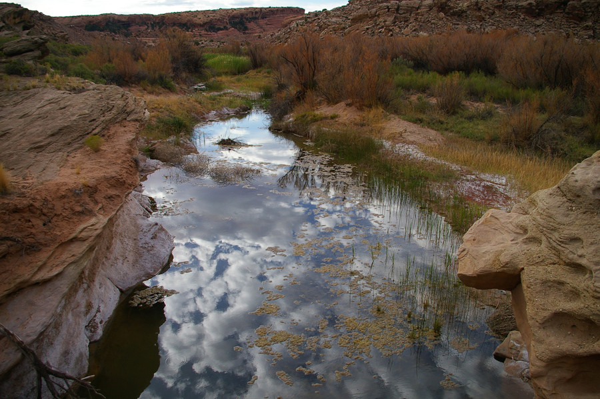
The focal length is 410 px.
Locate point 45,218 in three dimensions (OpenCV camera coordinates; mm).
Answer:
(-2288, 171, 3646)

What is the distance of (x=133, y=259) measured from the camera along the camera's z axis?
199 inches

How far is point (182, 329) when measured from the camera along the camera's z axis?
13.6ft

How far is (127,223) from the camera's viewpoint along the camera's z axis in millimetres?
5395

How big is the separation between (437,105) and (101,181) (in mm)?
10228

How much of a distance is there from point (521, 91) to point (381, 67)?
14.0 feet

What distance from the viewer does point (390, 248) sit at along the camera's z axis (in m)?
5.62

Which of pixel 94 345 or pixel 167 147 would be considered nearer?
pixel 94 345

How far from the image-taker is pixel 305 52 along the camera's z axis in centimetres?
1490

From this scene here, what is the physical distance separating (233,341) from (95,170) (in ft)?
8.31

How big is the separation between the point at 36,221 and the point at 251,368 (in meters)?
2.28

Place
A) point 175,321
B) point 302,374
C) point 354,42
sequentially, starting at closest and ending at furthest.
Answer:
point 302,374 < point 175,321 < point 354,42

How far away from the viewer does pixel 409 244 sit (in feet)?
18.9

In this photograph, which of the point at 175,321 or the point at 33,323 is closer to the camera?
the point at 33,323

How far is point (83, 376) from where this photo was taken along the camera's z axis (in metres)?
3.40

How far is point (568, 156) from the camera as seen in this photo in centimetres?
816

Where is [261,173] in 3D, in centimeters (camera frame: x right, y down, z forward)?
(-87, -57, 905)

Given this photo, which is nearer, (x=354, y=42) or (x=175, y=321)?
(x=175, y=321)

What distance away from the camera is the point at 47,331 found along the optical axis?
3.11m

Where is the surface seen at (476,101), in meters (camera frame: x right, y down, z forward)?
(5.73, -3.19, 13.17)

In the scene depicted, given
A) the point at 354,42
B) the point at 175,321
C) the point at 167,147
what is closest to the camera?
the point at 175,321

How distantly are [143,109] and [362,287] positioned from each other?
15.2 ft

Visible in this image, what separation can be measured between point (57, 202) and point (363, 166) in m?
6.58
